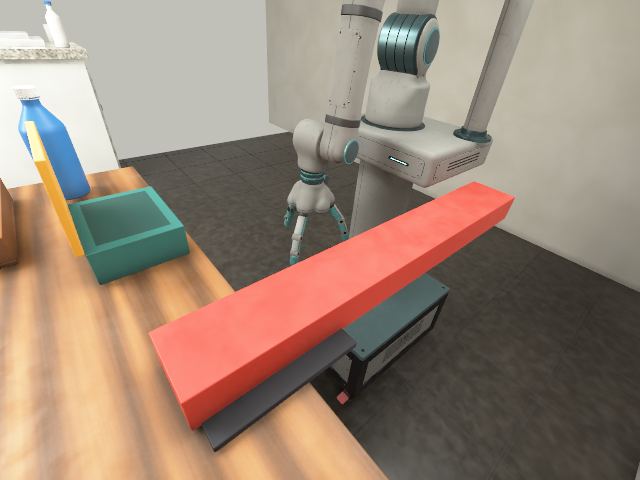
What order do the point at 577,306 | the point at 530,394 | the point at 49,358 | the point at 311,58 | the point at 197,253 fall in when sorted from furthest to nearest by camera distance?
the point at 311,58 → the point at 577,306 → the point at 530,394 → the point at 197,253 → the point at 49,358

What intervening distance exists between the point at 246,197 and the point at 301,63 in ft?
5.853

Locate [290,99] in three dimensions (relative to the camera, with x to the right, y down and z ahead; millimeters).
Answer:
(-340, -1618, 3512)

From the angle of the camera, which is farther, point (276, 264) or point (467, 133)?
point (276, 264)

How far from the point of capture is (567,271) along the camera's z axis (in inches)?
71.78

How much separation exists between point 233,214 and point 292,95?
2.019m

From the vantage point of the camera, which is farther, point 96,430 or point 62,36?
point 62,36

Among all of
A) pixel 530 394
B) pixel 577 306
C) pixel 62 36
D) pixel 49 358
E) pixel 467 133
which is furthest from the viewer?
pixel 62 36

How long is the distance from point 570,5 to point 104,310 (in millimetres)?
2317

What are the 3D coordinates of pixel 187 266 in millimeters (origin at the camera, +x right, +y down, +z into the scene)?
(-226, 45, 520)

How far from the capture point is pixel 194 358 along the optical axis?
0.315 metres

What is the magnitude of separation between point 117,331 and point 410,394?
3.483 feet

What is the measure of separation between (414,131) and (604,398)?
1.308 metres

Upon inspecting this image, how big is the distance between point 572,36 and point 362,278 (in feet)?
6.627

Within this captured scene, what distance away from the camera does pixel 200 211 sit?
2.103m

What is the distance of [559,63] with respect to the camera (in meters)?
1.648

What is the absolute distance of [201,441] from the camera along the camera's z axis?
30.9 centimetres

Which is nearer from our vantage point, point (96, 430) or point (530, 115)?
point (96, 430)

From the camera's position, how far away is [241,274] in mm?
1617

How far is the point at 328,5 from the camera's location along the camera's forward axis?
2.674 meters

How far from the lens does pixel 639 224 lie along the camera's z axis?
1.618 metres

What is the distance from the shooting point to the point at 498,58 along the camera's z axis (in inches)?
25.41

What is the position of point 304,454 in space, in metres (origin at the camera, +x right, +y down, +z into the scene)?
(-0.016, 0.215, 0.305)
